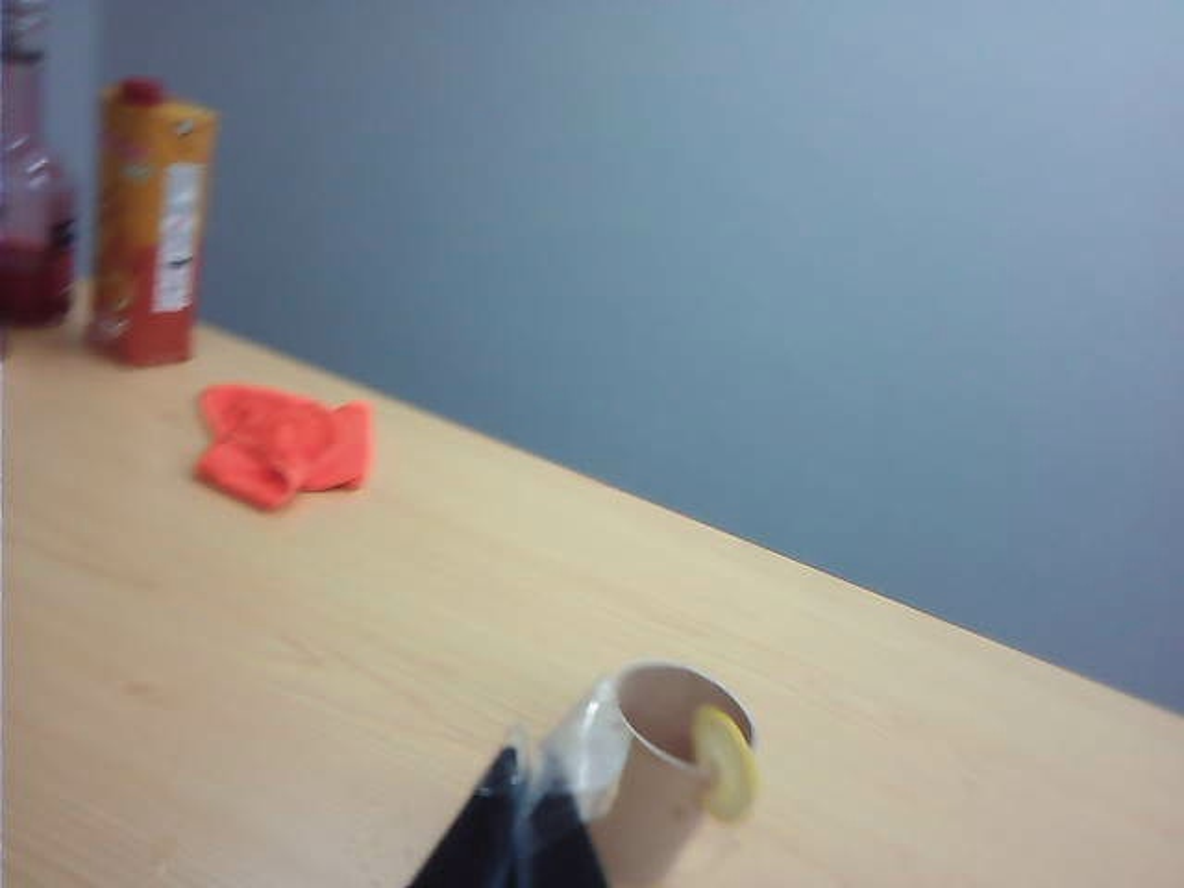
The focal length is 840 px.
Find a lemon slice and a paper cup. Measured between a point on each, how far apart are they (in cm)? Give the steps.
Lemon slice: at (724, 759), depth ~ 38.8 cm
Paper cup: at (652, 787), depth ~ 40.0 cm
Offset in the image plane ~ 3.7 cm
Depth offset = 40.0 - 38.8 = 1.2 cm
Distance = sqrt(offset in the image plane**2 + depth offset**2) = sqrt(3.7**2 + 1.2**2) = 3.9 cm
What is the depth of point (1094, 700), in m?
0.762
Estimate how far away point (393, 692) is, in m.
0.502
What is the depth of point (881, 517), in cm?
150.7
